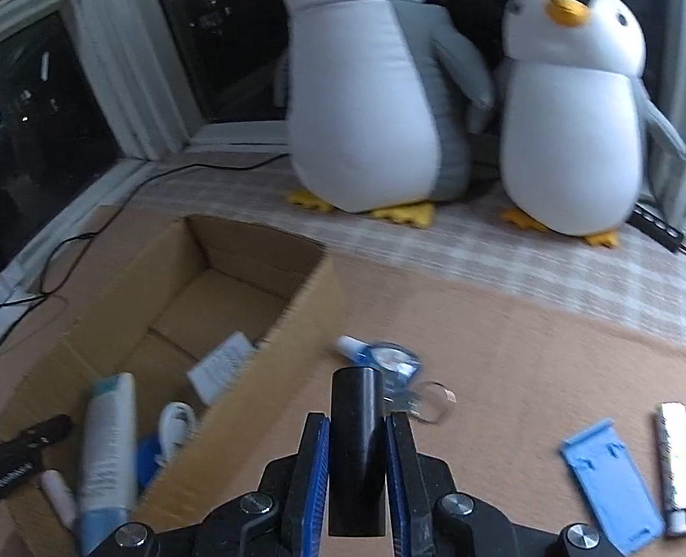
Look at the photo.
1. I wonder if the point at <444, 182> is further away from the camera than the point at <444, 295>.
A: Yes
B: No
A
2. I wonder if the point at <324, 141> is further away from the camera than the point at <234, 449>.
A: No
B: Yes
B
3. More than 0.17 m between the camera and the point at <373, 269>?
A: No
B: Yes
B
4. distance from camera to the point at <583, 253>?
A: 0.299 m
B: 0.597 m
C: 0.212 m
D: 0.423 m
A
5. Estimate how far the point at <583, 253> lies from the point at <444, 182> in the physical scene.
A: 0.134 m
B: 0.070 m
A
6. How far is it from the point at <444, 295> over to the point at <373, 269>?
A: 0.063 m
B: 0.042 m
A
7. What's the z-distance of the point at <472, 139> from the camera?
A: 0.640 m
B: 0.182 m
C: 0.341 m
C
